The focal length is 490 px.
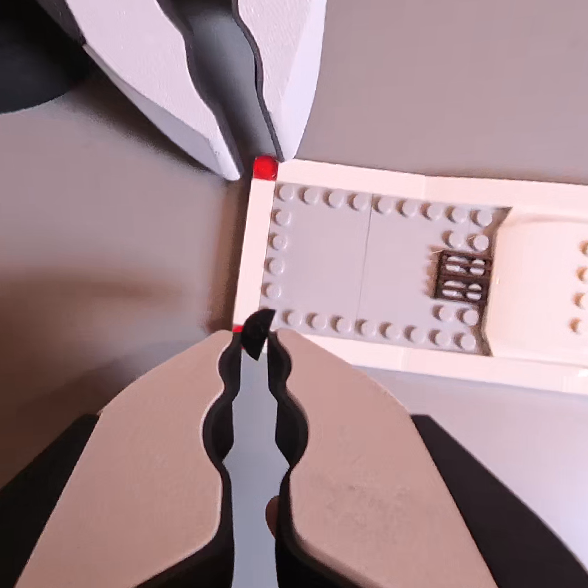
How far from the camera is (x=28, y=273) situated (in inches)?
6.62

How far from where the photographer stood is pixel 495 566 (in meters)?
0.065

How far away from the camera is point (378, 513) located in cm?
7.2

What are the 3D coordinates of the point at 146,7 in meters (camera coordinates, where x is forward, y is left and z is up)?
(0.133, 0.038, 0.070)

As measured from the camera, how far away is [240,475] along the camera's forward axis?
0.160 m

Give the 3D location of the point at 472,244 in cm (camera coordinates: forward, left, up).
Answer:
(16.8, -5.7, 1.3)

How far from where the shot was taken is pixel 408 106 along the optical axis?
18.2 centimetres

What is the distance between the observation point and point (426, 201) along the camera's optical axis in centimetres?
17.1

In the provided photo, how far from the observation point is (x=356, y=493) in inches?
2.98

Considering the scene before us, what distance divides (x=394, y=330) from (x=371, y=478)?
88 mm

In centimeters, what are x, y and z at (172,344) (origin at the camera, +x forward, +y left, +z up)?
(16.6, 4.3, -1.9)

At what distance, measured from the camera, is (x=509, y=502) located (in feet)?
0.250

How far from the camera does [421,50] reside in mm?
185
